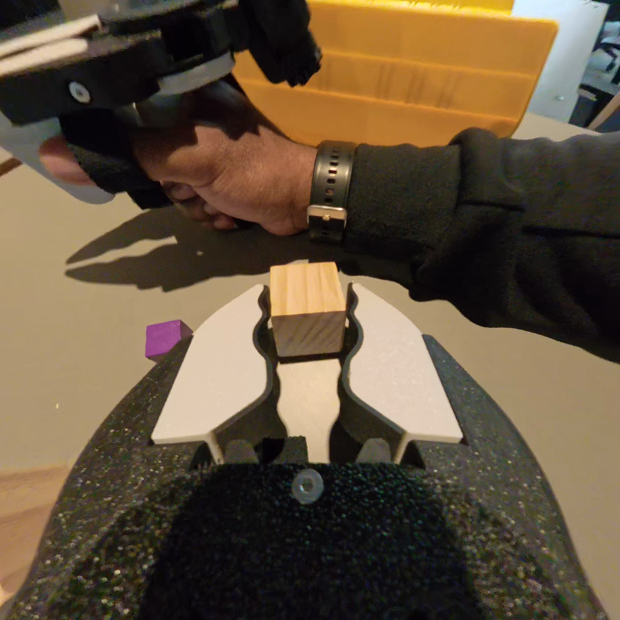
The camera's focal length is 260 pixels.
What is the distance between the camera and the spot at pixel <388, 77>? (in metres)

About 0.188 m from the camera.

camera to the spot at pixel <588, 32> longer than camera to the spot at pixel <163, 263>? Answer yes or no.

Yes.

Range to the spot at pixel <282, 42>? (in metres)

Depth: 0.124 m.

Give me the depth of the spot at pixel <582, 539>. (in metres)

About 0.126 m.

Work out how far the spot at pixel <588, 32> is from the spot at pixel <282, 42>. (in metres)

About 2.287 m.

